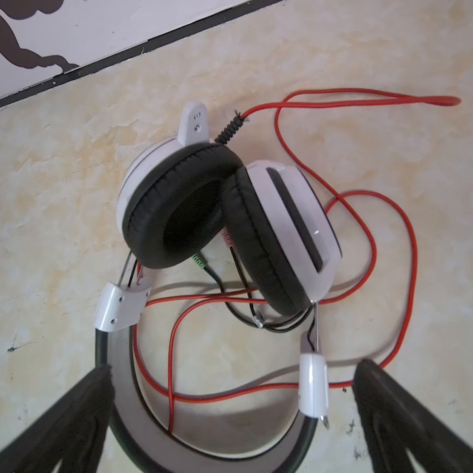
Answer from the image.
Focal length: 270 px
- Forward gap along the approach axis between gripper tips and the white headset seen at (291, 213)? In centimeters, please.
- roughly 6.9 cm
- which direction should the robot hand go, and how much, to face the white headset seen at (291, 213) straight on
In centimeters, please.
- 3.4 cm to the right; 2.8 cm up
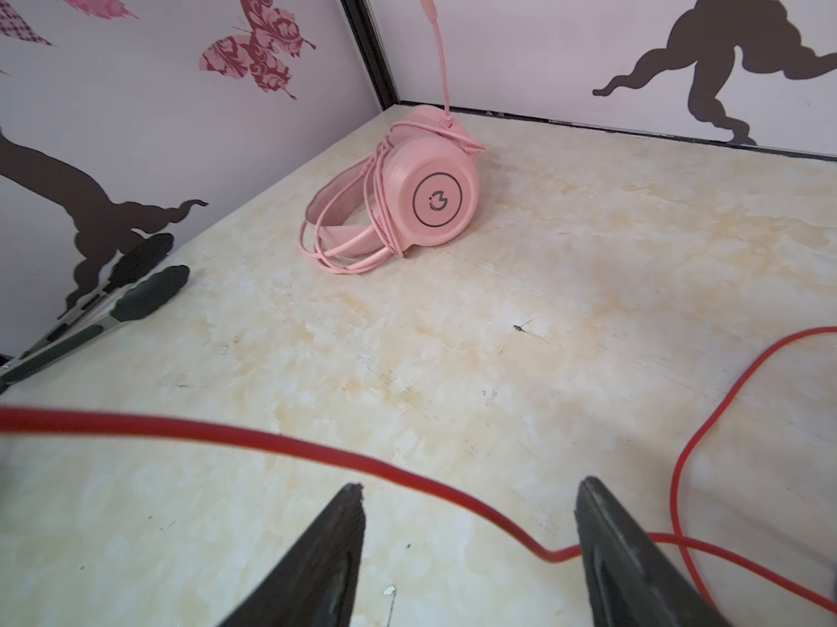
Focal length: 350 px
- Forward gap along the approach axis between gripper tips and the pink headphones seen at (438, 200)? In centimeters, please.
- roughly 28.5 cm
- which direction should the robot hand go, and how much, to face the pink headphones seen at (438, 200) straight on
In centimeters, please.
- 2.6 cm to the left; 1.2 cm up
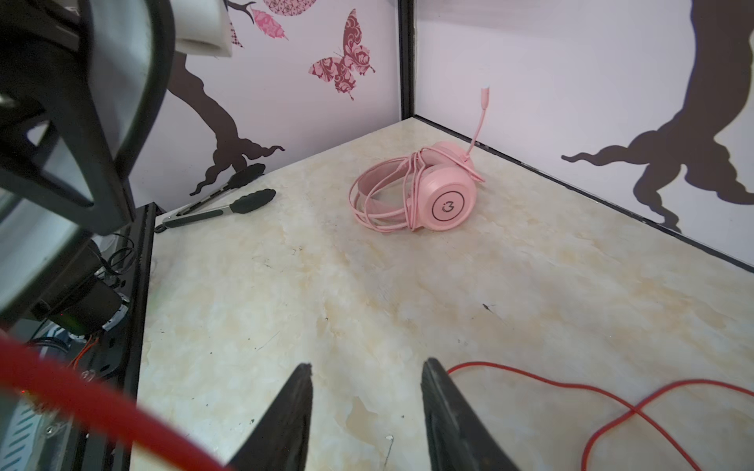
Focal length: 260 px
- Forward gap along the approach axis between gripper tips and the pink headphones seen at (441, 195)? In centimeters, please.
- roughly 30.2 cm
